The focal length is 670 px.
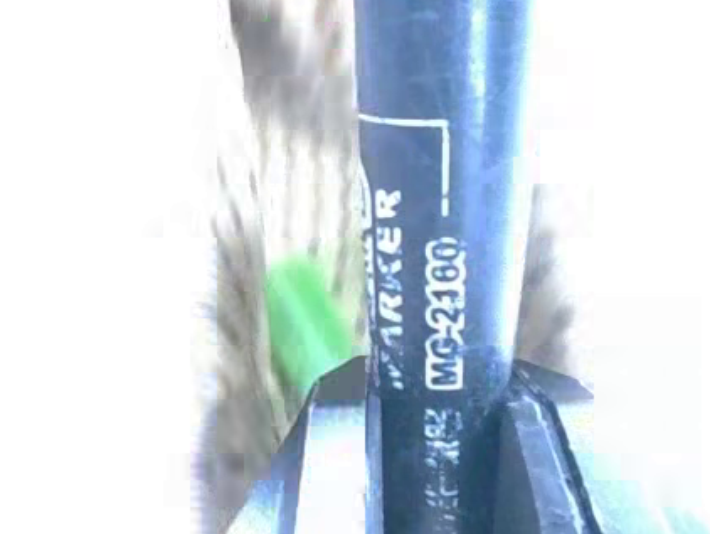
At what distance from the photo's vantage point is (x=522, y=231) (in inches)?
2.79

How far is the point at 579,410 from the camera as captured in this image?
0.071 metres

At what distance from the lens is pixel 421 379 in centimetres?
6.9

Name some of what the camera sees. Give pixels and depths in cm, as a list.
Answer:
- black red-ended marker [441,251]: 6.7 cm

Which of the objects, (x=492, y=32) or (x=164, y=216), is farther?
(x=164, y=216)

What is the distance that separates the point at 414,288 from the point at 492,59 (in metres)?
0.023

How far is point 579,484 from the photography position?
0.204 ft

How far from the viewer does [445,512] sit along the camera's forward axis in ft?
0.245

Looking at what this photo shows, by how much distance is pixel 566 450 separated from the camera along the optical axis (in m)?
0.067

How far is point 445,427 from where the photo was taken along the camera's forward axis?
0.072m

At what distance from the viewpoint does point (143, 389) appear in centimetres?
10.9

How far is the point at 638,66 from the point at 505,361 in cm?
5.5

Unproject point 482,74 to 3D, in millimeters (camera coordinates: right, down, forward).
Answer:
(12, -18, 64)

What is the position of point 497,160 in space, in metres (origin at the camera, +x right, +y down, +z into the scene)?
(0.015, -0.011, 0.068)

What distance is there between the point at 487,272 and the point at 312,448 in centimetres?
2.6

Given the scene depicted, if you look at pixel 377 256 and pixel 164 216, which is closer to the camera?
pixel 377 256

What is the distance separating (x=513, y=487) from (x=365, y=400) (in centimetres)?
1.9
